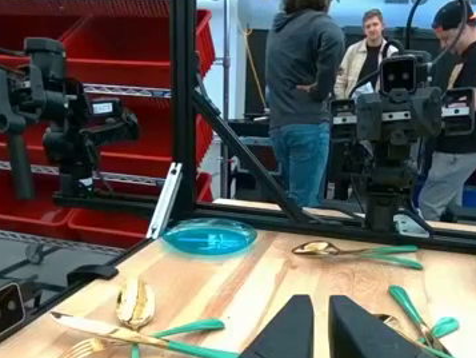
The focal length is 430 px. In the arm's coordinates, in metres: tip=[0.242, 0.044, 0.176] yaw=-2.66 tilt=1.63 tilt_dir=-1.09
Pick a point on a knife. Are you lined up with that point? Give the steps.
Knife: pixel (91, 327)
Where the gripper would land, going straight down: below the image
Offset right in the image ≈ -0.186 m
Offset up in the image ≈ 0.276 m
Image right, in the arm's axes = (cos(yaw), sin(yaw)) = (cos(-2.66), sin(-2.66)) = (-0.886, -0.463)
Image up, in the arm's axes = (-sin(yaw), cos(yaw)) = (0.463, -0.886)
Move = offset right × image right + offset up × image up = -0.186 × (-0.886, -0.463) + 0.276 × (0.463, -0.886) = (0.293, -0.158) m
Target = tip + move = (0.242, 0.044) + (0.293, -0.158) = (0.535, -0.114) m
Distance to move = √(0.293² + (-0.158)²) = 0.333 m
Lined up (within 0.02 m)? 0.333 ≥ 0.02, so no
